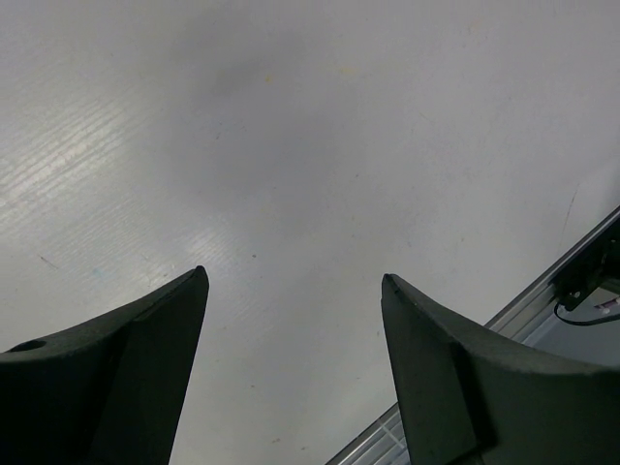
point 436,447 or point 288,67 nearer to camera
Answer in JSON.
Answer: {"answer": "point 436,447"}
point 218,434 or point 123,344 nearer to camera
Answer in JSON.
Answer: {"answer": "point 123,344"}
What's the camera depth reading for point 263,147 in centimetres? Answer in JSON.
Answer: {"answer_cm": 32.5}
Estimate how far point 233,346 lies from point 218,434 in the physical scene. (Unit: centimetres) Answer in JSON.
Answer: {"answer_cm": 10.4}
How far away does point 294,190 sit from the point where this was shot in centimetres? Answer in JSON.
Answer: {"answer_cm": 34.7}
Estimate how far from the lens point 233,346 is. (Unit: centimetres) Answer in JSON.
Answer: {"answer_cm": 37.0}
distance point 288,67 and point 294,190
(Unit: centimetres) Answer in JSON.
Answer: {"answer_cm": 10.4}
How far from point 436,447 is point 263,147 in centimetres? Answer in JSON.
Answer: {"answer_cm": 27.7}
